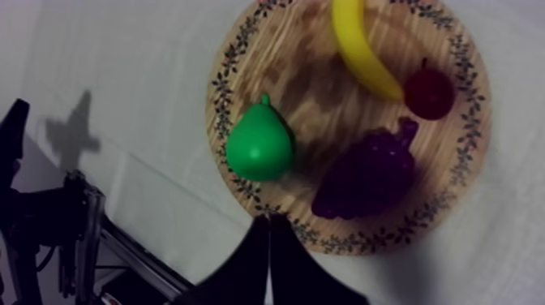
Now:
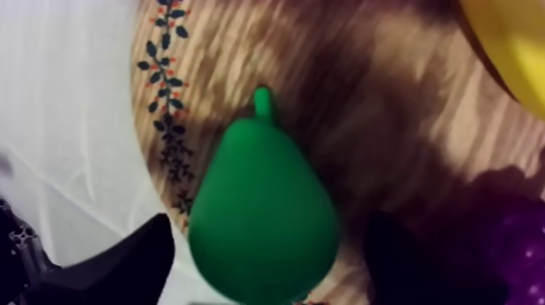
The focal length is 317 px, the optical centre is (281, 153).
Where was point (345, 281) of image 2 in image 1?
[300, 197]
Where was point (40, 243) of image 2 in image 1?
[104, 200]
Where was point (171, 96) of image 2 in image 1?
[226, 97]
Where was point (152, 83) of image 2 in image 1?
[217, 91]
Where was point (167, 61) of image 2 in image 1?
[226, 81]
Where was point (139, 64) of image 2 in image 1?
[213, 82]
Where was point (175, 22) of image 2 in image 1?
[232, 65]
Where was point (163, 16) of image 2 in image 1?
[226, 62]
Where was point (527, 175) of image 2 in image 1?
[392, 132]
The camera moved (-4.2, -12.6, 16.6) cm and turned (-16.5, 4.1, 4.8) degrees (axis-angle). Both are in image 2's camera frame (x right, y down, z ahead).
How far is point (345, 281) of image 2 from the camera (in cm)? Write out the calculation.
In image 1: (300, 197)
Lens distortion: too large to triangulate
Estimated depth ≈ 16.9 cm
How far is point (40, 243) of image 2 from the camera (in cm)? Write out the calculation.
In image 1: (104, 200)
Lens distortion: too large to triangulate
Estimated depth ≈ 27.2 cm
